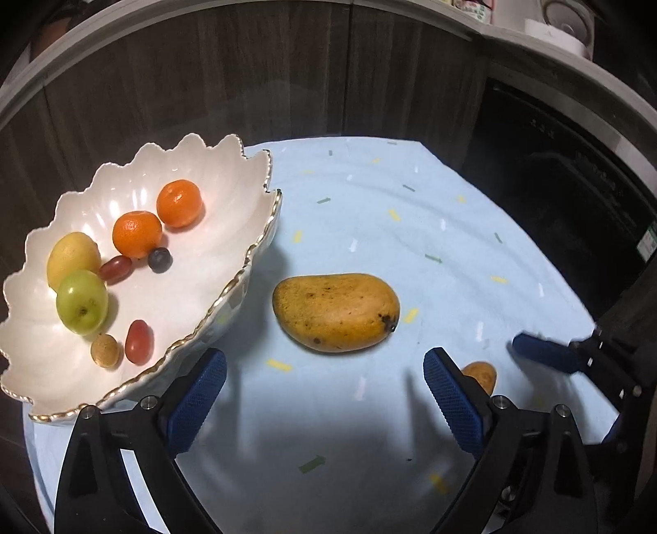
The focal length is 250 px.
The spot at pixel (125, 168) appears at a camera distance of 197 mm.
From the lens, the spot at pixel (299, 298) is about 140 mm away.
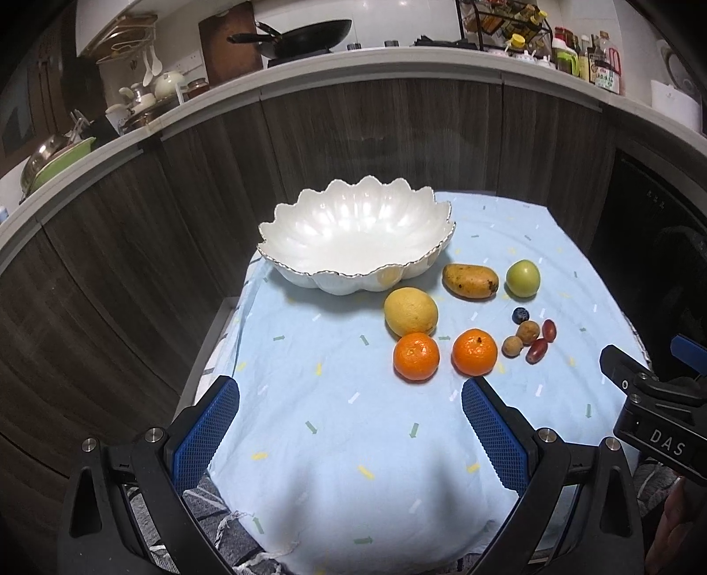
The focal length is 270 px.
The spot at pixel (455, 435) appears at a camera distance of 206 mm.
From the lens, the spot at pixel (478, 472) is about 176 mm away.
